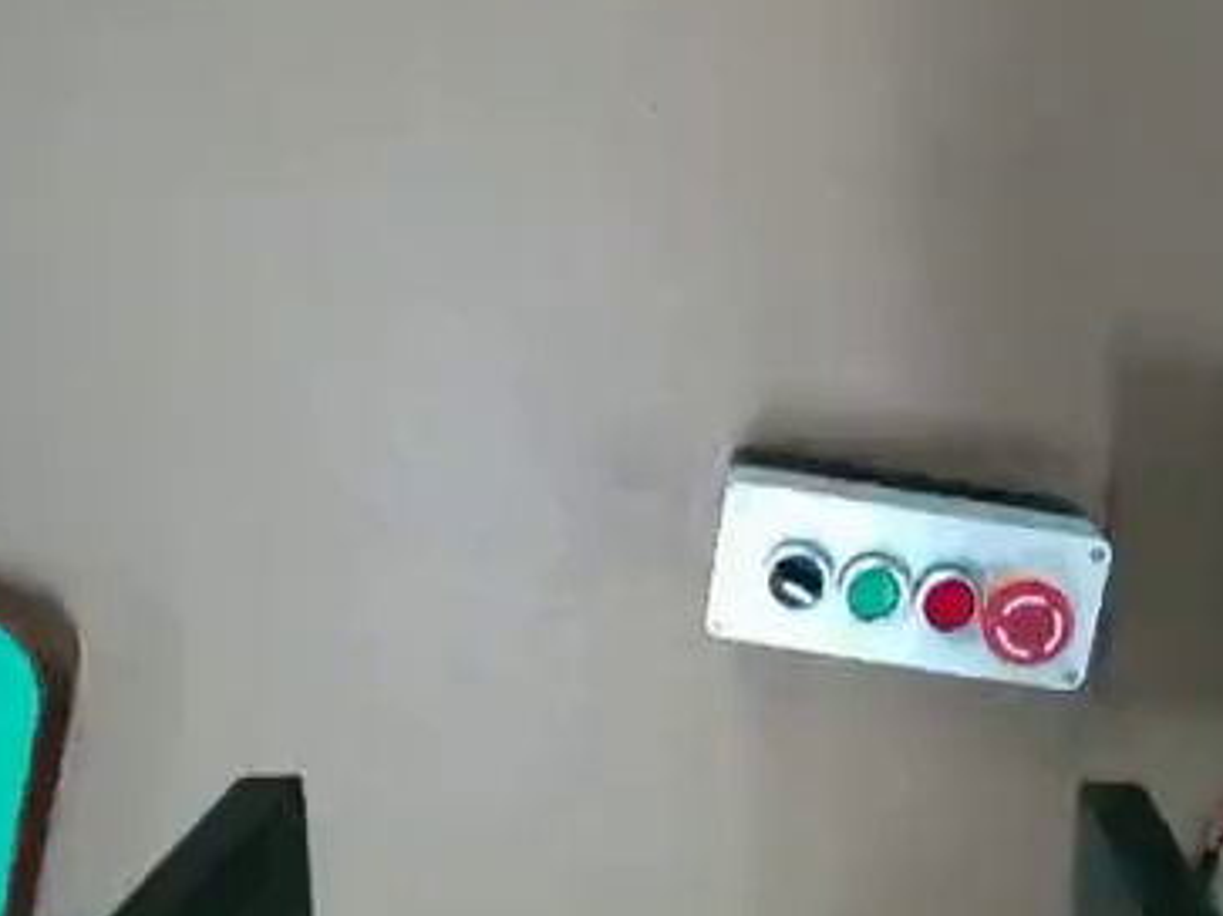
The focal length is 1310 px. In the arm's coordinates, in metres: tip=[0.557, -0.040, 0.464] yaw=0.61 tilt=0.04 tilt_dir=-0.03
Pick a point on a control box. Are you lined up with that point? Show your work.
Control box: at (857, 564)
Going straight down, the gripper lands at: (734, 335)
Error right in the picture ≈ 0.053 m
Error up in the picture ≈ -0.090 m
Picture right, in the arm's axes = (cos(yaw), sin(yaw)) = (cos(0.61), sin(0.61)) = (0.820, 0.573)
Picture up, in the arm's axes = (-sin(yaw), cos(yaw)) = (-0.573, 0.820)
Move = error right × picture right + error up × picture up = 0.053 × (0.820, 0.573) + (-0.090) × (-0.573, 0.820) = (0.095, -0.043) m
New position = tip + move = (0.557, -0.040) + (0.095, -0.043) = (0.652, -0.083) m
Distance to move = √(0.095² + (-0.043)²) = 0.104 m
Lined up (within 0.02 m)? 0.104 ≥ 0.02, so no
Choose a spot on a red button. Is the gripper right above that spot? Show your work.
Red button: at (1029, 614)
Going straight down, the gripper lands at: (734, 335)
Error right in the picture ≈ 0.124 m
Error up in the picture ≈ -0.109 m
Picture right, in the arm's axes = (cos(yaw), sin(yaw)) = (cos(0.61), sin(0.61)) = (0.820, 0.573)
Picture up, in the arm's axes = (-sin(yaw), cos(yaw)) = (-0.573, 0.820)
Move = error right × picture right + error up × picture up = 0.124 × (0.820, 0.573) + (-0.109) × (-0.573, 0.820) = (0.164, -0.018) m
New position = tip + move = (0.557, -0.040) + (0.164, -0.018) = (0.721, -0.058) m
Distance to move = √(0.164² + (-0.018)²) = 0.165 m
Lined up (within 0.02 m)? 0.165 ≥ 0.02, so no
